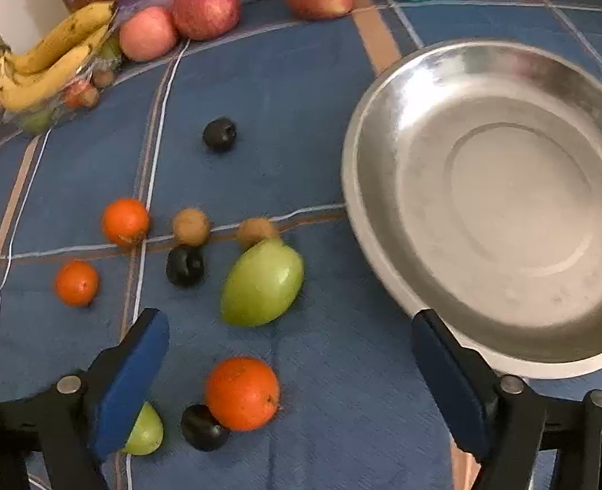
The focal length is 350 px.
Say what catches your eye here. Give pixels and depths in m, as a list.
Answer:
- empty steel plate (535,203): 0.184 m

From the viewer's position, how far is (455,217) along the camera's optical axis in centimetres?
19.4

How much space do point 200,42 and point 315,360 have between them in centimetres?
34.6

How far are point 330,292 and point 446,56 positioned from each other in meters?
0.18

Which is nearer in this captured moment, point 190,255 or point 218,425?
point 218,425

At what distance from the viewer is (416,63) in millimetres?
209

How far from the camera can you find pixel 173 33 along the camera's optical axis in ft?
1.07

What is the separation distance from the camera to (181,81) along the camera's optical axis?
30.1 centimetres

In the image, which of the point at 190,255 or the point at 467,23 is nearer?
the point at 190,255

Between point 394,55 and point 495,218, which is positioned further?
point 394,55

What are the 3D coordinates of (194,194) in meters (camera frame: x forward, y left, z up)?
(0.245, 0.078, 0.036)

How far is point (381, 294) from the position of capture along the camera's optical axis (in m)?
0.19

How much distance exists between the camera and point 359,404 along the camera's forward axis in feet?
0.55

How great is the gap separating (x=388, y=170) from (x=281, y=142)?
3.21 inches

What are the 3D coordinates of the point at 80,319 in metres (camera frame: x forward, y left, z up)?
(0.226, 0.169, -0.061)

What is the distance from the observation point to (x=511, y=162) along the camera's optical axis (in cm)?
19.9

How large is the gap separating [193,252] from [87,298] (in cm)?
9.6

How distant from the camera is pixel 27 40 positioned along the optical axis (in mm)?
380
